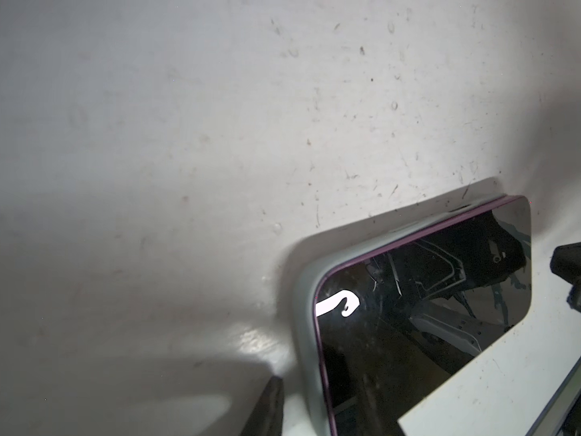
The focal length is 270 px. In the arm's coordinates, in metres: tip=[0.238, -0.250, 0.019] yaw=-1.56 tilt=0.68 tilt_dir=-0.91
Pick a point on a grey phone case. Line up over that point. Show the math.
Grey phone case: at (304, 331)
Where the gripper would land: (316, 389)
Error right in the picture: about -0.004 m
Error up in the picture: about 0.020 m
Picture right, in the arm's axes = (cos(yaw), sin(yaw)) = (cos(-1.56), sin(-1.56)) = (0.011, -1.000)
Picture up, in the arm's axes = (-sin(yaw), cos(yaw)) = (1.000, 0.011)
Move = error right * picture right + error up * picture up = -0.004 * (0.011, -1.000) + 0.020 * (1.000, 0.011) = (0.020, 0.004) m
Goal = tip + move = (0.238, -0.250) + (0.020, 0.004) = (0.258, -0.246) m
Distance to move = sqrt(0.020^2 + 0.004^2) = 0.02040 m
Already lined up (within 0.02 m)? 0.02040 >= 0.02, so no
